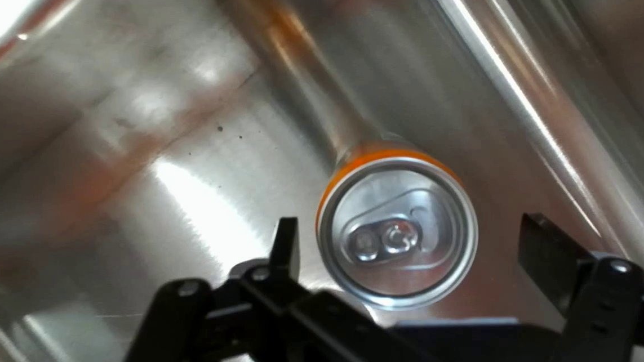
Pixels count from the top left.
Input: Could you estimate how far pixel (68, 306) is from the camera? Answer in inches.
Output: Roughly 9.6 in from the viewpoint.
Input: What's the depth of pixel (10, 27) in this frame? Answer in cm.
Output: Roughly 13.9 cm from the viewpoint.
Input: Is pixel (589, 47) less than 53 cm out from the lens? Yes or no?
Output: yes
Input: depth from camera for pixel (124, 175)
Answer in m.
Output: Estimated at 0.230 m.
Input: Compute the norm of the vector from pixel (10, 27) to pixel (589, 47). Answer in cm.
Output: roughly 25.0 cm
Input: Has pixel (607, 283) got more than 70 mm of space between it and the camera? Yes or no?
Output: yes
